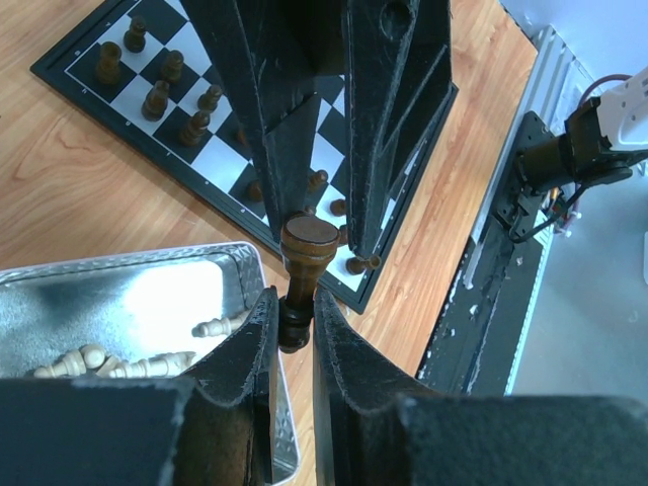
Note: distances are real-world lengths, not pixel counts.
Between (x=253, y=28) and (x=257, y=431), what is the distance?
0.376 ft

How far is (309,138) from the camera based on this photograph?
0.582 feet

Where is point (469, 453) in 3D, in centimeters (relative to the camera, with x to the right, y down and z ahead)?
(1.0, 1.5, 3.2)

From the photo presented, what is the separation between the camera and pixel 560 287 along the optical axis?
0.602 metres

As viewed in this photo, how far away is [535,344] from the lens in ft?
1.800

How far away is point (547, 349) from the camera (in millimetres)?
558

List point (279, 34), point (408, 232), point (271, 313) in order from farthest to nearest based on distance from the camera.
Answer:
point (408, 232), point (279, 34), point (271, 313)

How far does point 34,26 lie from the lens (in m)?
0.312

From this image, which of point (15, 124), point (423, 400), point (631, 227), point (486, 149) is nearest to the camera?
point (423, 400)

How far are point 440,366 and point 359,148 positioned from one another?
0.375 meters

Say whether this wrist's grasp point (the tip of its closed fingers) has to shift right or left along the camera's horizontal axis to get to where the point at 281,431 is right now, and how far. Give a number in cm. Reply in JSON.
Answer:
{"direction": "left", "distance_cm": 2.2}

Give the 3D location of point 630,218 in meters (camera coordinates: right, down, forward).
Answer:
(0.507, -0.041, 0.748)

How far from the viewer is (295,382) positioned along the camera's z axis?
36.8cm

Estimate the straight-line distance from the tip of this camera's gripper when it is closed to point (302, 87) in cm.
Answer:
8.0

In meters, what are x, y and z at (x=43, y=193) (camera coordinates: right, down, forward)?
(-0.196, -0.034, 0.294)

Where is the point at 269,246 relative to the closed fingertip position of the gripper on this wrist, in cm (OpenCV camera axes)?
(-3.5, -1.6, 20.9)

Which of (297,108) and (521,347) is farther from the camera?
(521,347)

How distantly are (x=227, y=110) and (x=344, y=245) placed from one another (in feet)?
0.491

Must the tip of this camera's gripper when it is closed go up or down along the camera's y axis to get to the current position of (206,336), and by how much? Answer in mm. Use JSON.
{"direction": "down", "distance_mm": 51}

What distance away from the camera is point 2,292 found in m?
0.267

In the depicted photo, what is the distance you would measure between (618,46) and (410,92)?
2.556 feet

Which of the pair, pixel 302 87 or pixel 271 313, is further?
pixel 302 87

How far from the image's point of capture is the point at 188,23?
1.178ft

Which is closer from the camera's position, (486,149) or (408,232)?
(408,232)

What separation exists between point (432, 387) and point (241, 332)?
39.0cm

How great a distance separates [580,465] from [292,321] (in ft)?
0.365

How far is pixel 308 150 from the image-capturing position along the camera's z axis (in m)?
0.177
